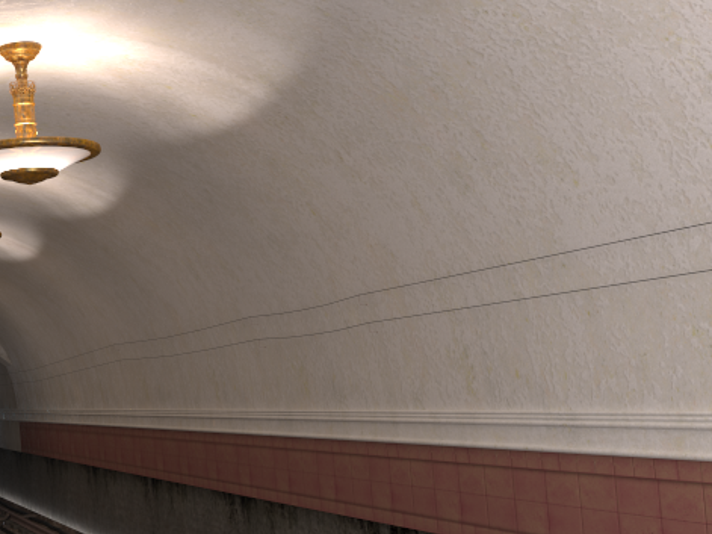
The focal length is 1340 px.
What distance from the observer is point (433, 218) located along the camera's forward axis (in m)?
9.14

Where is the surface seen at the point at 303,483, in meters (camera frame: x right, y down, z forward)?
(-0.50, 2.06, 12.71)

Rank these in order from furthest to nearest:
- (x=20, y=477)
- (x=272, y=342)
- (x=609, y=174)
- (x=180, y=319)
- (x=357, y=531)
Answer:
(x=20, y=477) > (x=180, y=319) > (x=272, y=342) > (x=357, y=531) > (x=609, y=174)

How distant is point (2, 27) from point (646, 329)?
14.7ft

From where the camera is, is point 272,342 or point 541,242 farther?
point 272,342

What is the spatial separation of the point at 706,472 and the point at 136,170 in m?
6.87

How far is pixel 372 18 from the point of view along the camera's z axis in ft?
25.2

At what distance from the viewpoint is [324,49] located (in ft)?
27.3

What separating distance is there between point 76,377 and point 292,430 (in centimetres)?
1008

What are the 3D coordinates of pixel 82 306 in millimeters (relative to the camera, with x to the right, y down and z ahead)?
(-3979, 567, 19257)

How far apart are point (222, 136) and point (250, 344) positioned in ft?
11.5

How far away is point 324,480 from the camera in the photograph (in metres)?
12.2

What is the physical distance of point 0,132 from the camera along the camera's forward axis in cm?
1209

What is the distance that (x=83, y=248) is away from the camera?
16.6m

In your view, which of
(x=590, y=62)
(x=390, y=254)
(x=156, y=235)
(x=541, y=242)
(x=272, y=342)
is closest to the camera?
(x=590, y=62)

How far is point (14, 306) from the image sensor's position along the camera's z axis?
23.3 meters

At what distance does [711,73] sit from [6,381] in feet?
84.2

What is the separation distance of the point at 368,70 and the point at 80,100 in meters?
3.41

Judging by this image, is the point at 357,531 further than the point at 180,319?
No

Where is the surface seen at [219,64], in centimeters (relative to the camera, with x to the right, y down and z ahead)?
(-93, -138, 919)

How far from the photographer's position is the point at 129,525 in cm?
1991

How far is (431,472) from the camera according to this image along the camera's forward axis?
10.2 meters

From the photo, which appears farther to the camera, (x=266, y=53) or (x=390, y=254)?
(x=390, y=254)
